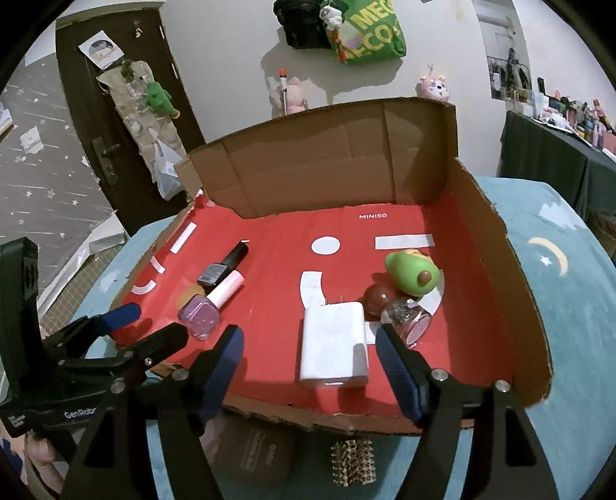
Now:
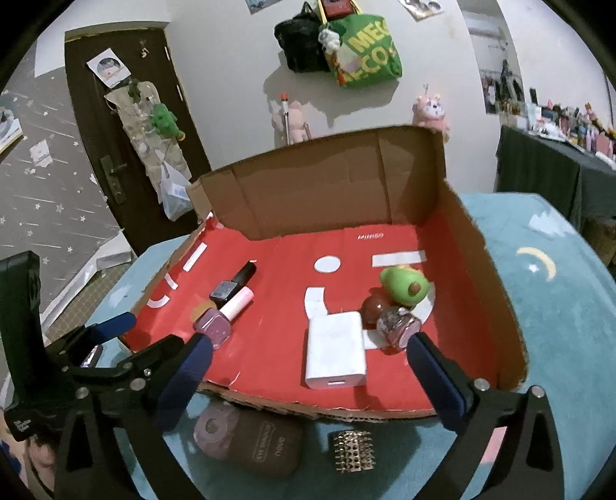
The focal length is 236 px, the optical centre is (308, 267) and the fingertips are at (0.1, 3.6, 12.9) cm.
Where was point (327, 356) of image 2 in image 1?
[325, 352]
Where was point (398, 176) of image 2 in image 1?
[404, 152]
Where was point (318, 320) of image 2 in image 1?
[315, 310]
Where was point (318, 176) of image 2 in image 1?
[316, 150]
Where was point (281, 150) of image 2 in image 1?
[275, 121]
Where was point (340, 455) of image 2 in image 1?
[338, 466]
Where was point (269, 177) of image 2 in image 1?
[262, 150]
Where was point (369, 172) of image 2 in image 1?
[373, 147]
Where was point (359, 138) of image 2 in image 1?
[363, 109]
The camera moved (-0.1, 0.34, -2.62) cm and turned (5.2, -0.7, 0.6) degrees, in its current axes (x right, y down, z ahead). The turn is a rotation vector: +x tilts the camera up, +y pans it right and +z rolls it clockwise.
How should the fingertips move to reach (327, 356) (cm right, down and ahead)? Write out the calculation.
Same point in image 1: (325, 352)
Lens distortion: small
Corrected for the turn = (325, 352) rotated by (-5.2, 0.7, -0.6) degrees = (330, 377)
Shift in y = 377 - 356 = 21 px
Pixels from centre = 377 - 267 = 110 px
Depth = (focal length · move down - pixels from centre · move ahead) / shift = (236 · 0.34 - 110 · (-2.62)) / 21 = (80.24 - (-288.2)) / 21 = 368.44 / 21 = 17.5 cm
Right of the camera ≈ 1.5 cm
Down from the camera ≈ 7.0 cm
From the fingertips = (right, down, depth) - fingertips = (1.5, 7.0, 17.5) - (0.1, 3.6, 12.9) = (1.4, 3.4, 4.6) cm
Is that point where the fingertips would close? no
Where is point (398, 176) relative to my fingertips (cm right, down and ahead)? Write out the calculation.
Same point in image 1: (404, 152)
Lens distortion: too large to triangulate
Estimated depth ≈ 27.0 cm
Right of the camera ≈ 11.4 cm
Down from the camera ≈ -11.6 cm
From the fingertips = (right, down, depth) - fingertips = (11.4, -11.6, 27.0) - (0.1, 3.6, 12.9) = (11.3, -15.2, 14.1) cm
Is that point where the fingertips would close? no
